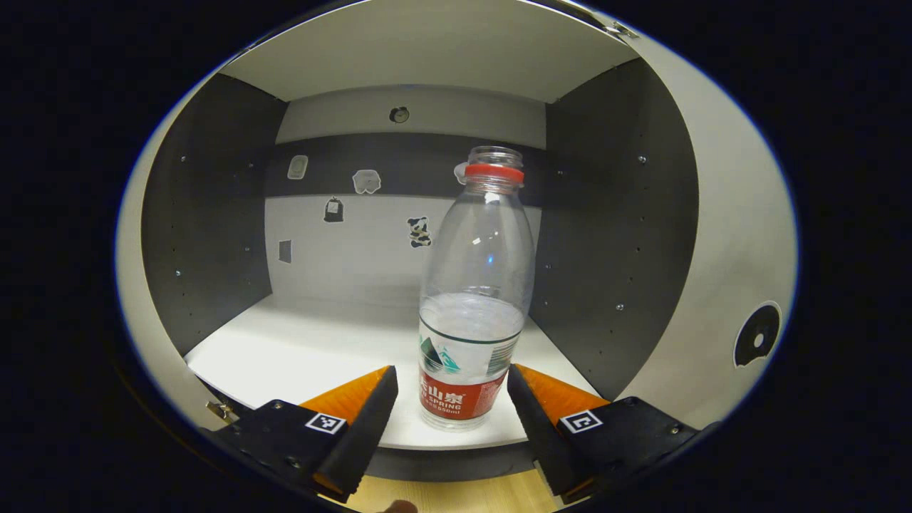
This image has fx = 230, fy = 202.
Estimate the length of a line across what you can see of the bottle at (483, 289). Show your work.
True size ≈ 5.7 cm
Edge pixels: (422, 282), (531, 295)
Size in the image = √((531 - 422)² + (295 - 282)²) = 110 px
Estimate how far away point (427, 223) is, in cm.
34.1
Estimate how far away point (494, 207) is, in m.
0.11
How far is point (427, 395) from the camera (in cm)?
12.4
